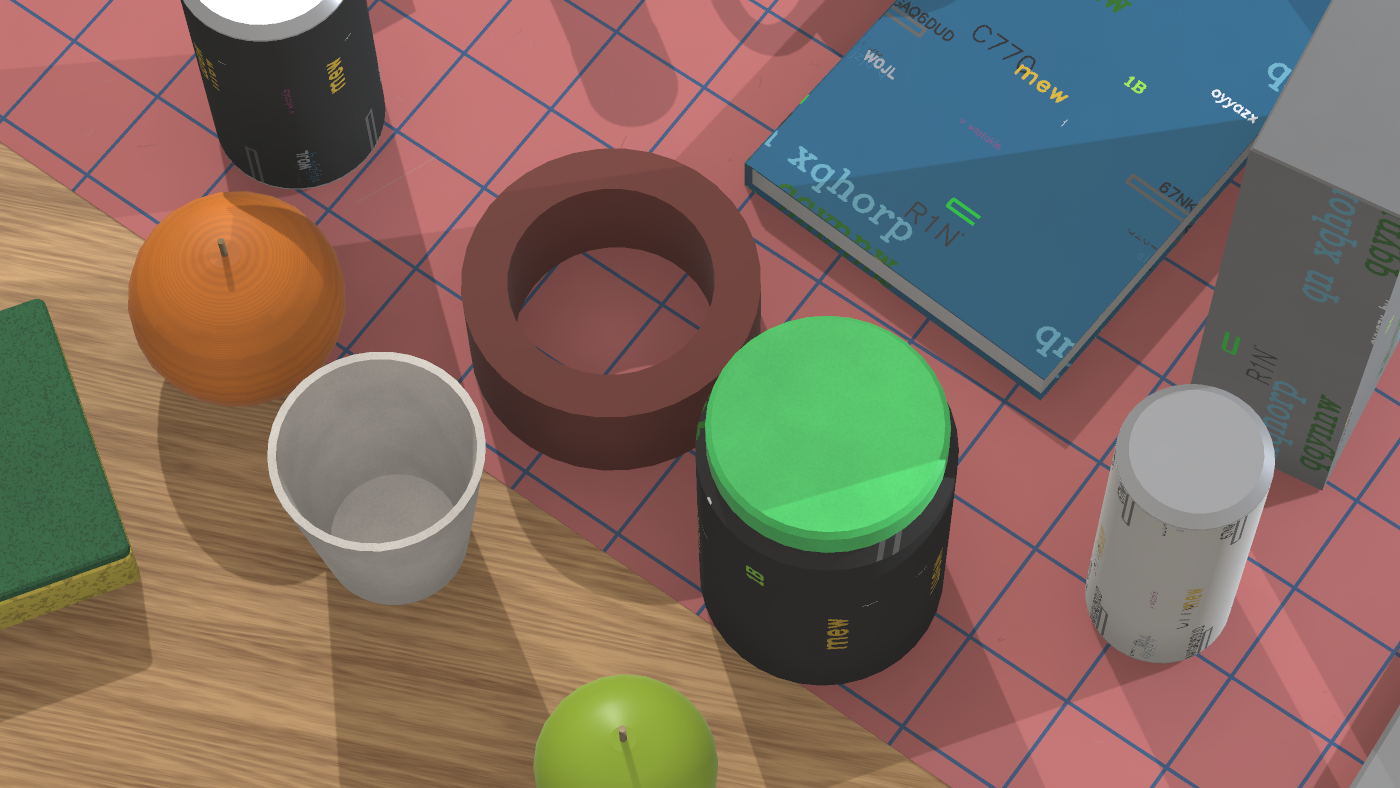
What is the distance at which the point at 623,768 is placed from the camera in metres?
1.278

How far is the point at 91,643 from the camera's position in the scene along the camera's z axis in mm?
1362

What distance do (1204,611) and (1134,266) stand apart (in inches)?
6.09

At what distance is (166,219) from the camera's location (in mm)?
1366

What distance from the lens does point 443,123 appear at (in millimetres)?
1449

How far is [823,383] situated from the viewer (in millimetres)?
1250

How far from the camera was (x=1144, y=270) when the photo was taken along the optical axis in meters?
1.413

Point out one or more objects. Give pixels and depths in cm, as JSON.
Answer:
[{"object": "jar", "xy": [824, 499], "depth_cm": 123.3}, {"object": "can", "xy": [1177, 521], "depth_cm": 123.4}]

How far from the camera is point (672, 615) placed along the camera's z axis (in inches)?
53.68

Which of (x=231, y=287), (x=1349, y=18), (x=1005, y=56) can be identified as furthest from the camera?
(x=1005, y=56)

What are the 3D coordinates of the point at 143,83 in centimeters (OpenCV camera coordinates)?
(-21.7, -12.1, 145.9)

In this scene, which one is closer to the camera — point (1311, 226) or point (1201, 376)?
point (1311, 226)

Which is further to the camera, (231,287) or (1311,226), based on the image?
(231,287)

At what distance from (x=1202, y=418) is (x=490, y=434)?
287 mm

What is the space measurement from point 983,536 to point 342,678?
0.240 metres

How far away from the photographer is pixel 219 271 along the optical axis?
1342 mm

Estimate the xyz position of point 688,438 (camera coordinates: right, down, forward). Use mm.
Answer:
(-4, 16, 1380)
